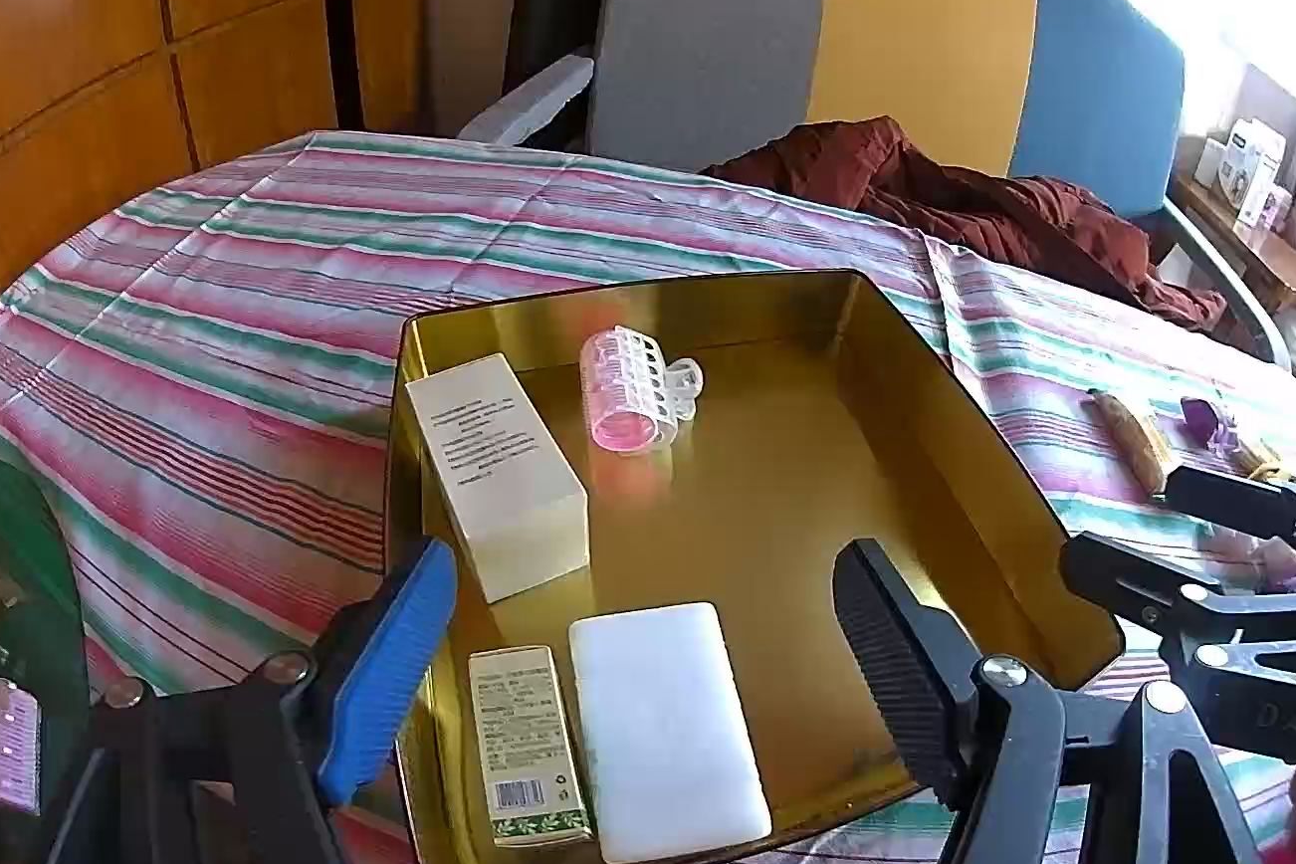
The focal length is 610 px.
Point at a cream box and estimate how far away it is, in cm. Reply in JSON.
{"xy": [498, 474], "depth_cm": 23.6}
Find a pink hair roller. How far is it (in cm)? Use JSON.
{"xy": [637, 388], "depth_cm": 31.1}
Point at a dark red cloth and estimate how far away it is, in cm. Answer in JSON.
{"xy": [975, 189], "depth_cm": 61.2}
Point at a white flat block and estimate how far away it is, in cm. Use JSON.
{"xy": [667, 728], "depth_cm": 19.0}
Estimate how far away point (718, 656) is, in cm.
21.3
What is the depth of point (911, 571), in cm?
26.9
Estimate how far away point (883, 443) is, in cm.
32.9
